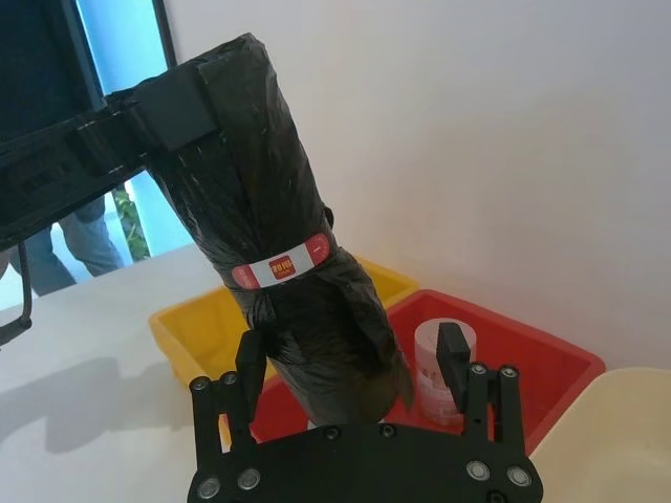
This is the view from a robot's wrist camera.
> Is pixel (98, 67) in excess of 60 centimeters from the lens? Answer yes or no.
Yes
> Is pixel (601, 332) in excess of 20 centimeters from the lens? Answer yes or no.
Yes
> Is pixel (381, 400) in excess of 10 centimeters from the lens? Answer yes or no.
Yes
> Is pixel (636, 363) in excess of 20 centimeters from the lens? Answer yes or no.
Yes
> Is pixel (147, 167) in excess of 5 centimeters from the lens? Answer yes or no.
Yes
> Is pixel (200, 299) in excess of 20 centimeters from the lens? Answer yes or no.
Yes
